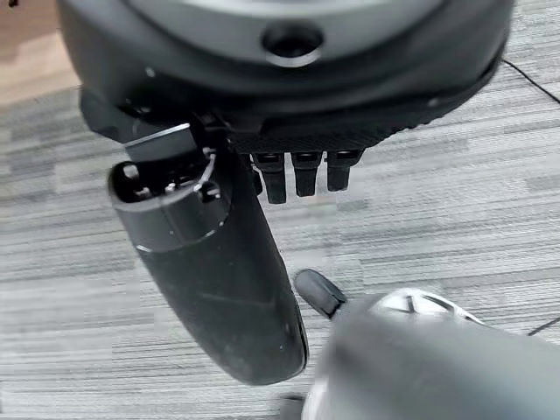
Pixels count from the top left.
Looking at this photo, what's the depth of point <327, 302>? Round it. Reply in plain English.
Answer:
Point <327, 302> appears at a camera distance of 0.59 m.
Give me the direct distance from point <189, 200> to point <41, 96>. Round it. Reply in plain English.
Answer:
In the real scene, point <189, 200> and point <41, 96> are separated by 0.95 m, point to point.
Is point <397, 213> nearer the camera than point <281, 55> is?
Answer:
No
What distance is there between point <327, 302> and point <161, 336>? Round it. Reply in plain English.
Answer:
Going straight from point <327, 302> to point <161, 336> covers 0.42 m.
